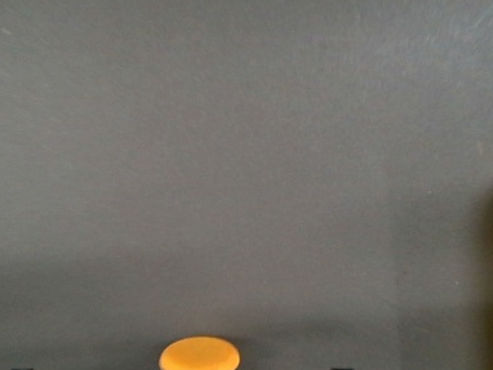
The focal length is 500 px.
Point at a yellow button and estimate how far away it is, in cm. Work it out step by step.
Pixel: (192, 360)
Edges: (159, 360), (239, 360)
Size in the image = 239 - 159 = 80 px
True size ~ 3.9 cm
Distance = focal length * true size / size in the image = 500 * 3.9 / 80 = 24.4 cm
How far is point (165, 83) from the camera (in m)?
0.249
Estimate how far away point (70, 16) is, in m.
0.246
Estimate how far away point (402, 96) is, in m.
0.246
